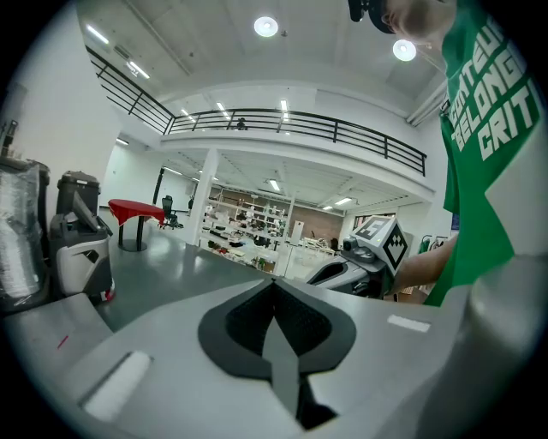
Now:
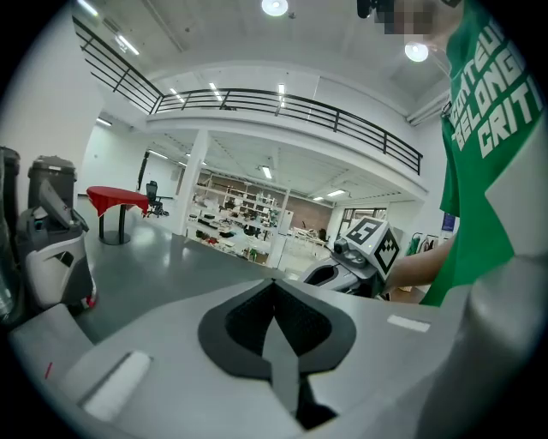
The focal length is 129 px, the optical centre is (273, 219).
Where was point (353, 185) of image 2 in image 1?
[359, 192]
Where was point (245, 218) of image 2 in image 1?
[253, 228]
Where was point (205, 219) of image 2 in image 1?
[217, 231]
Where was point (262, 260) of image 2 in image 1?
[269, 268]
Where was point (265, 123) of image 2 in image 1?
[268, 140]
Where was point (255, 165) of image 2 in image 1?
[263, 178]
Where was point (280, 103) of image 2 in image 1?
[281, 119]
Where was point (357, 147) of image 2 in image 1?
[357, 154]
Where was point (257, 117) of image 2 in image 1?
[260, 134]
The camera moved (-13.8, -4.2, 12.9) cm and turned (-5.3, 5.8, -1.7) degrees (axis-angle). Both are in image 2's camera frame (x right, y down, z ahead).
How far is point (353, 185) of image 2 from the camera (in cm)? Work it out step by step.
Match in image 1: (359, 192)
Lens distortion: too large to triangulate
Depth ≈ 400.7 cm
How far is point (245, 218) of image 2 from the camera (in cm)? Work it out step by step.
Match in image 1: (253, 228)
Lens distortion: small
Corrected for the turn = (253, 228) rotated by (5.3, -5.8, 1.7) degrees = (239, 215)
Parallax in x = 239 − 245 = -6 px, too small to triangulate
Depth ≈ 254.3 cm
